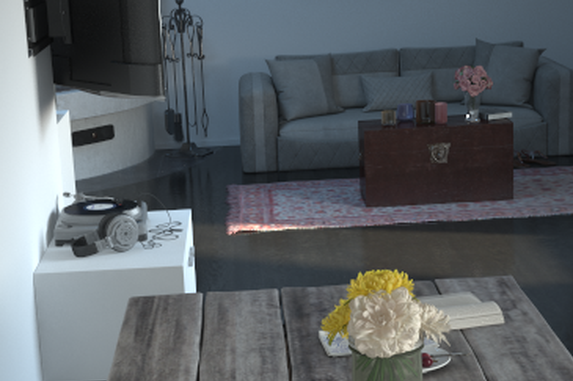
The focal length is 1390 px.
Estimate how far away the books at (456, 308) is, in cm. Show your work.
Edges: (420, 298), (503, 322)
Real span ≈ 23.3 cm
Span in pixels = √((503 - 420)² + (322 - 298)²) = 86 px
Distance = focal length × real span / span in pixels = 1390 × 23.3 / 86 = 376.6 cm
